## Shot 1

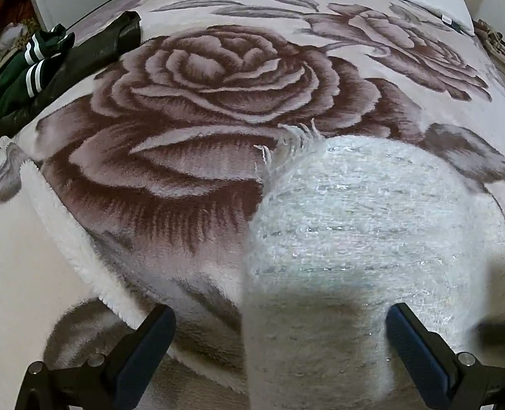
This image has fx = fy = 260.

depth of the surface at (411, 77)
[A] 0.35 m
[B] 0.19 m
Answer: A
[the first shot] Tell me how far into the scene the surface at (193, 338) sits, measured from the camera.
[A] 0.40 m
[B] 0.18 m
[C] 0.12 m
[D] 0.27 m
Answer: B
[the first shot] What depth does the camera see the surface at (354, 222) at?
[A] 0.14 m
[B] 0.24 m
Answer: A
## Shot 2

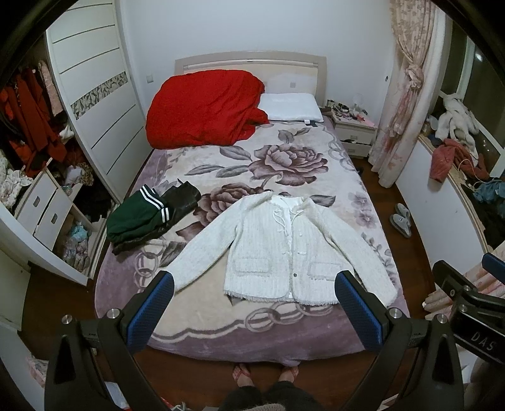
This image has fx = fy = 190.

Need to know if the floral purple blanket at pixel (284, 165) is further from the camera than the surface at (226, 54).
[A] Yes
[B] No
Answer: B
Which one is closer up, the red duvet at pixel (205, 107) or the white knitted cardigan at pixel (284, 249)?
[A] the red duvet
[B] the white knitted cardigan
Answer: B
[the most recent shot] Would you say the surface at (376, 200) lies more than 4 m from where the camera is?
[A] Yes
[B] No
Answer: B
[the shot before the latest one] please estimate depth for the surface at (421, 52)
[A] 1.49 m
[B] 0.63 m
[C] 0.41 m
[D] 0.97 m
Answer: C
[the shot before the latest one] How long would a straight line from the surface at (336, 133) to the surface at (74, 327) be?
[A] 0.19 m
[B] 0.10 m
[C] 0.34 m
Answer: C
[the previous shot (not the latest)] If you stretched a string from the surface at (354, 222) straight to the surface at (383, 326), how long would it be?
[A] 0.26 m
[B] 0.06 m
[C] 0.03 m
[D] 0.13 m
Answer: B
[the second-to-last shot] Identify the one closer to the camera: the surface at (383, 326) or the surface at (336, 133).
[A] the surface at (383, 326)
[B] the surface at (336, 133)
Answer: A
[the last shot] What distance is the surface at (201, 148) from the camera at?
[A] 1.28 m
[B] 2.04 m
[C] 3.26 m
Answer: A
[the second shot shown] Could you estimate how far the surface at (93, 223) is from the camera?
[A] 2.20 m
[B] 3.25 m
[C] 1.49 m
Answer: C
